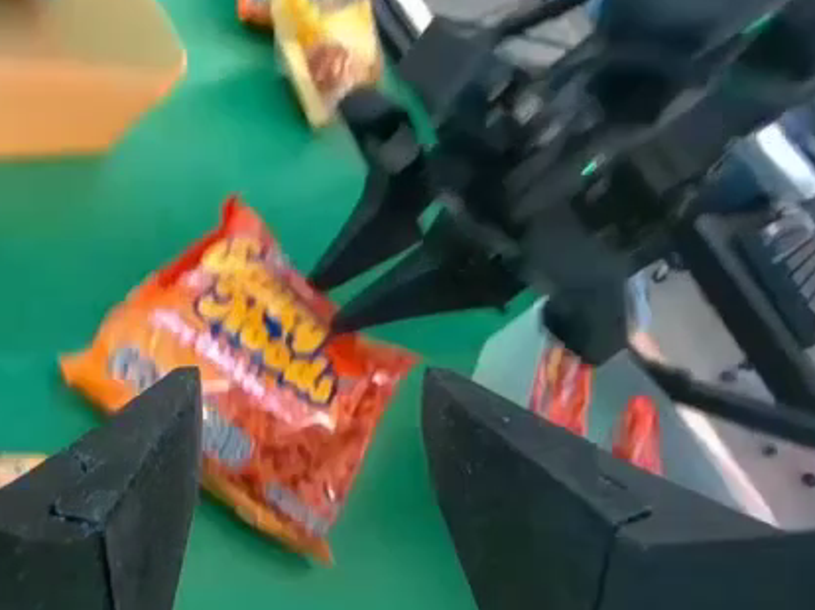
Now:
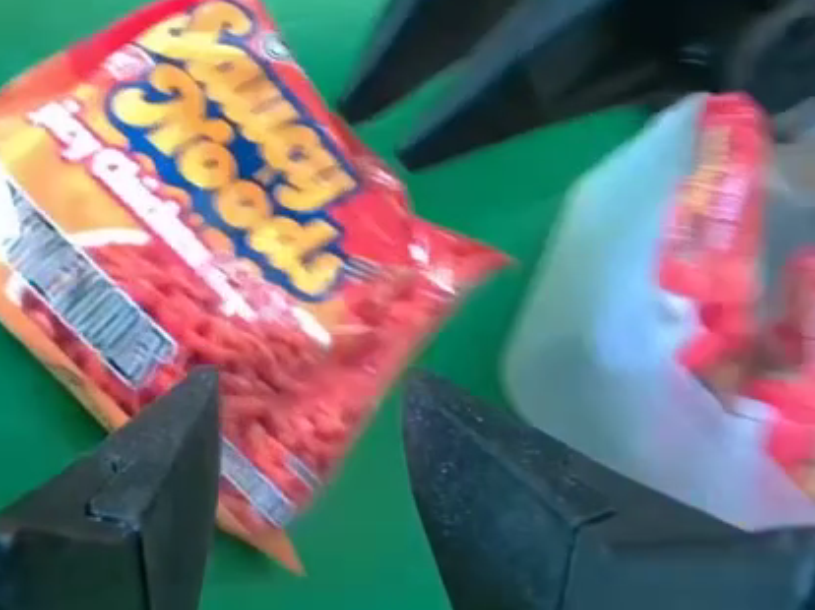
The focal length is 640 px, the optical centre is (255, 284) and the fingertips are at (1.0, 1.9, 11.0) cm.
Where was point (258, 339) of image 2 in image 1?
[297, 432]
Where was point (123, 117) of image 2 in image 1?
[205, 314]
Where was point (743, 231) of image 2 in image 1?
[578, 391]
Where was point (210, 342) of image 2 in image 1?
[272, 438]
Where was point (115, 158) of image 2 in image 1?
[206, 339]
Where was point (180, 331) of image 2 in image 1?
[255, 435]
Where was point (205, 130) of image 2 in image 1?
[249, 315]
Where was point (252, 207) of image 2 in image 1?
[282, 356]
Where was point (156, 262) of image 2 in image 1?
[239, 397]
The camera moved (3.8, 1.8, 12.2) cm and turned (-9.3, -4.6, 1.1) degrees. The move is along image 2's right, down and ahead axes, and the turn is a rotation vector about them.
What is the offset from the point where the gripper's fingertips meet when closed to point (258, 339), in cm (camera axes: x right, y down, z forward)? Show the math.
Same point in image 1: (297, 432)
Lens distortion: small
With the camera's turn undone = (297, 432) rotated by (9.3, 4.6, -1.1) degrees = (349, 325)
Shift in x = 349 − 258 = 91 px
Pixels from centre = 349 − 255 = 94 px
Depth = (focal length × move right − pixels from centre × move ahead) ÷ shift = (640 × 3.8 − 94 × 12.2) ÷ 91 = (2432 − 1146.8) ÷ 91 = 1285.2 ÷ 91 = 14.1 cm
Right of the camera = (x − centre x) × depth ÷ focal length = (258 − 255) × 14.1 ÷ 640 = 0.1 cm
Down from the camera = (y − centre y) × depth ÷ focal length = (339 − 284) × 14.1 ÷ 640 = 1.2 cm
Offset = (right, down, depth) − fingertips = (0.1, 1.2, 14.1) − (1.0, 1.9, 11.0) = (-0.9, -0.7, 3.1) cm
Between the fingers? no
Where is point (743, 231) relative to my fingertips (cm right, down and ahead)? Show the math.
Same point in image 1: (578, 391)
Lens distortion: small
With the camera's turn undone = (578, 391) rotated by (9.3, 4.6, -1.1) degrees = (642, 282)
Shift in x = 642 − 743 = -101 px
Pixels from centre = 642 − 255 = 387 px
Depth = (focal length × move right − pixels from centre × move ahead) ÷ shift = (640 × 3.8 − 387 × 12.2) ÷ (-101) = (2432 − 4721.4) ÷ (-101) = -2289.4 ÷ (-101) = 22.7 cm
Right of the camera ≈ 17.6 cm
Down from the camera ≈ -1.9 cm
Offset = (right, down, depth) − fingertips = (17.6, -1.9, 22.7) − (1.0, 1.9, 11.0) = (16.6, -3.8, 11.7) cm
Between the fingers? no
